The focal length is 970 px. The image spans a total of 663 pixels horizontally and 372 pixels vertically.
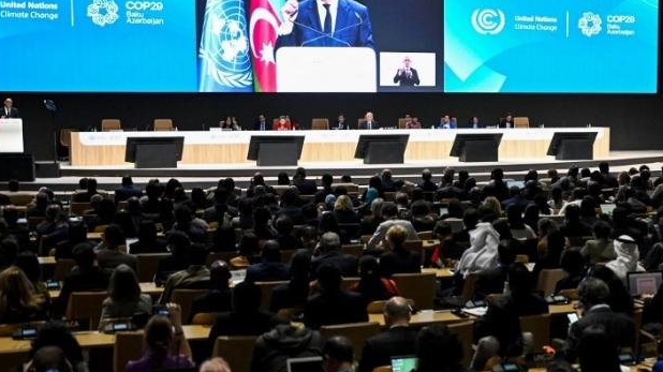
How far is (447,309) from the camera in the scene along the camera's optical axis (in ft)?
25.2

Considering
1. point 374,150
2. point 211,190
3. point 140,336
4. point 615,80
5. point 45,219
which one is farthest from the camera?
point 615,80

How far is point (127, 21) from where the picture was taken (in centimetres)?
2037

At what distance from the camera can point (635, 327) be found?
581cm

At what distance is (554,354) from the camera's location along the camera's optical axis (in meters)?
5.82

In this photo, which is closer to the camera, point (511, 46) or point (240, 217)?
point (240, 217)

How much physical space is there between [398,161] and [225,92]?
432 centimetres

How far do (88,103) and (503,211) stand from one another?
1192 cm

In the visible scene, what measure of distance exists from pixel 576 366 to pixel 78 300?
361cm

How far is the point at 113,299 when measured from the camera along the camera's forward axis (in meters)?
6.69

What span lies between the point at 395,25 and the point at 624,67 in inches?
244

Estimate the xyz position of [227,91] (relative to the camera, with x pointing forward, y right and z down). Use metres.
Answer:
(21.09, -2.25, -2.05)

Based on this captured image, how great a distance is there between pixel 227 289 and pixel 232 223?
4018 mm

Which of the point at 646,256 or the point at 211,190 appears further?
the point at 211,190

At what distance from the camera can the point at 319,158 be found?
20496 mm

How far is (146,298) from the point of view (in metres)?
6.89

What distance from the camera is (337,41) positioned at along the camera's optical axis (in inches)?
856

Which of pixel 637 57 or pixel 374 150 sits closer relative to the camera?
pixel 374 150

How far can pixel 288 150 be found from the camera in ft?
64.6

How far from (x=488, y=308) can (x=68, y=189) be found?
478 inches

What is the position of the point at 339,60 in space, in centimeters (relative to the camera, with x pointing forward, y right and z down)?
(2171, 18, -281)

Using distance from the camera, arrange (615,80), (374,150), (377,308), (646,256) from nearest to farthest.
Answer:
(377,308), (646,256), (374,150), (615,80)

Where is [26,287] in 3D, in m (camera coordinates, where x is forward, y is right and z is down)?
(6.61, -2.06, 0.69)
